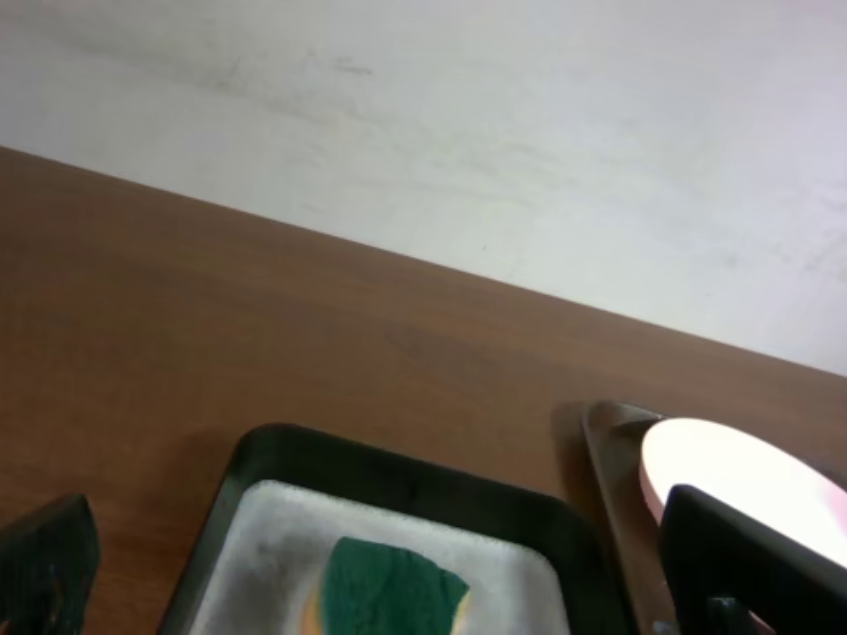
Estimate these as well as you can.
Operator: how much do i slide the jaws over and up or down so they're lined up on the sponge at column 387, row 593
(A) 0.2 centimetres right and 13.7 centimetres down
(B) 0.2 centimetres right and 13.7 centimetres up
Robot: A
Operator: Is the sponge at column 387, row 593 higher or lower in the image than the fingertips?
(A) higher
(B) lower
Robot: B
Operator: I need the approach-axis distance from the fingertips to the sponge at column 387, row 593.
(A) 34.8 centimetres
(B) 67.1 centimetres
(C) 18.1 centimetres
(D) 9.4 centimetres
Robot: D
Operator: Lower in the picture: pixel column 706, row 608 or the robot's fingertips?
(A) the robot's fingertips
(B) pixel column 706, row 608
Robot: B
